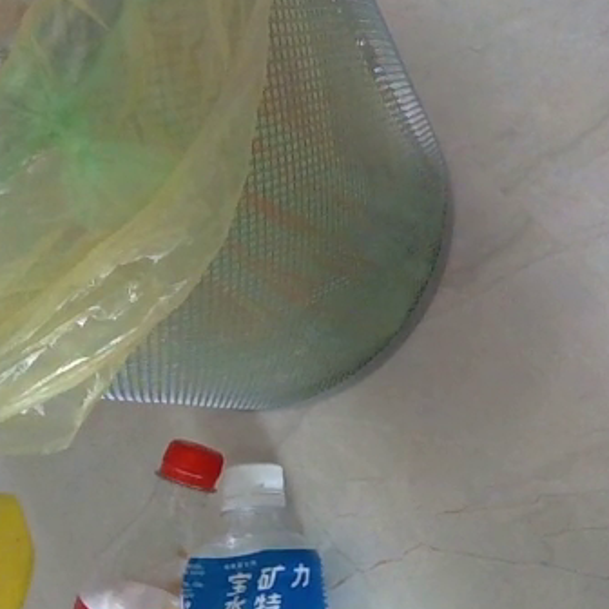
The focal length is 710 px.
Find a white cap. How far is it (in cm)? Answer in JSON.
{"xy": [252, 486], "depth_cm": 34.7}
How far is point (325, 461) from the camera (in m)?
0.375
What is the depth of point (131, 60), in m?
0.129
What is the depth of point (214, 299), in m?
0.219
